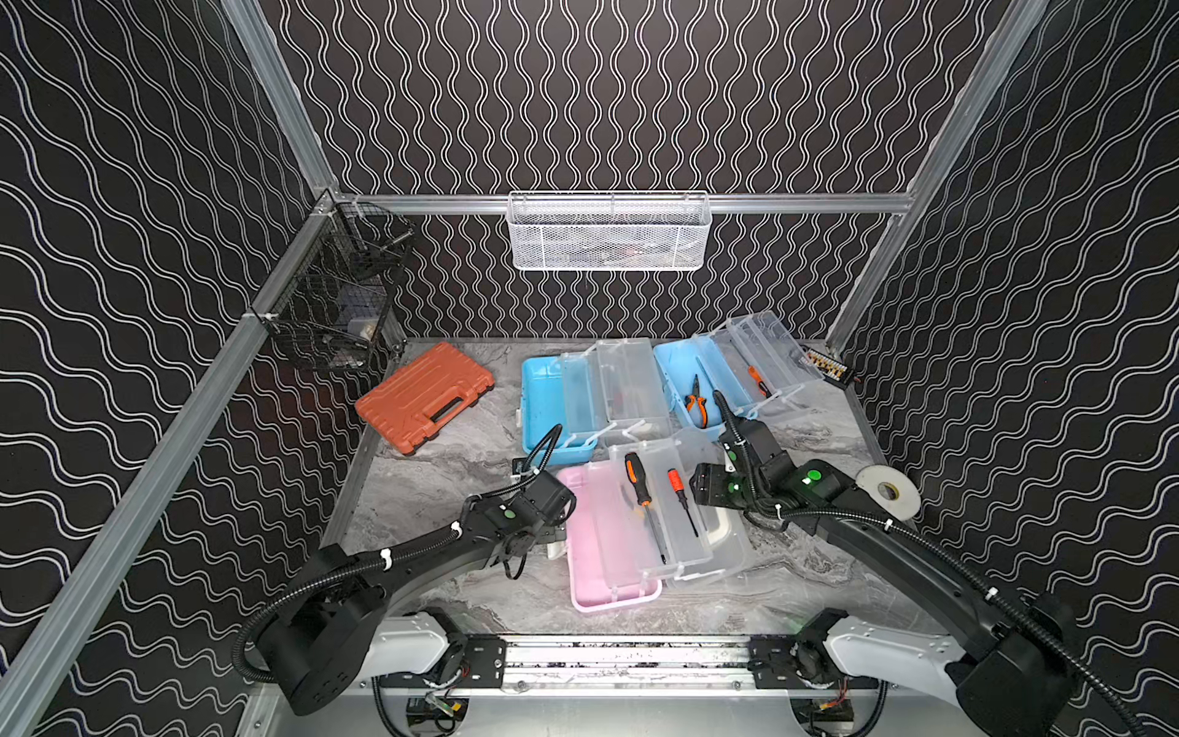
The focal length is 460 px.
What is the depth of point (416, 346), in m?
1.233
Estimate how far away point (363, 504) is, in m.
0.940
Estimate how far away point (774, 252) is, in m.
1.063
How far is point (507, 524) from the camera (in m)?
0.620
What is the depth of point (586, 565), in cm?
85.1
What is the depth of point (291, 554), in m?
0.838
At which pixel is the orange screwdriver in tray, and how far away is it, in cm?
(751, 371), 103.5 cm
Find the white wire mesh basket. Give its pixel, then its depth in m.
(589, 225), 0.608 m
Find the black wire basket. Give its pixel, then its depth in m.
(339, 291), 0.968 m
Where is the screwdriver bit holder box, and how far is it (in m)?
(834, 370), 1.136 m
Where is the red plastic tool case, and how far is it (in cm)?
(410, 407), 102.8 cm
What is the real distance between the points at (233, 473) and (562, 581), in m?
0.560
